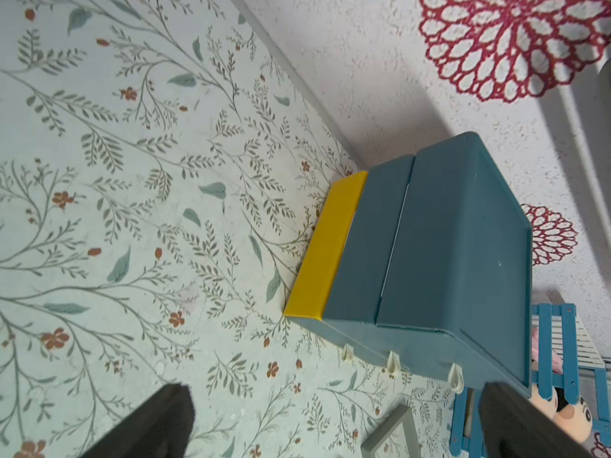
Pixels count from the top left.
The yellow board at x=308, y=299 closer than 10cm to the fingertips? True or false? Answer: False
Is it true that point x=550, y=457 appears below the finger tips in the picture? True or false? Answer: True
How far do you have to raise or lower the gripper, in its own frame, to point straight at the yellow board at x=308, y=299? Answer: Down 15.5cm
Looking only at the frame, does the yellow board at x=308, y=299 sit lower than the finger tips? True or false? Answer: False
